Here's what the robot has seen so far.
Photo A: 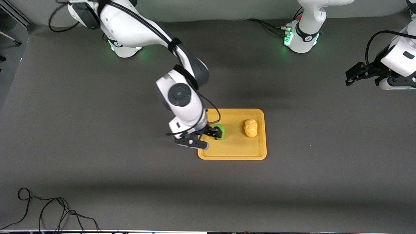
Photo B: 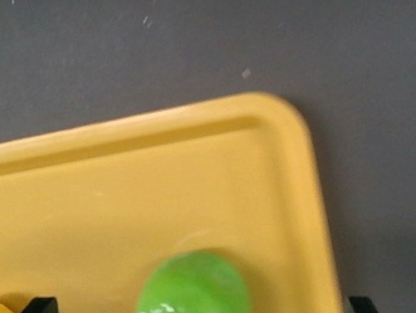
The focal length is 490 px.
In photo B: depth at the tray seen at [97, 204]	35.6 centimetres
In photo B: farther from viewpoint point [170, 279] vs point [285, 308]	point [285, 308]
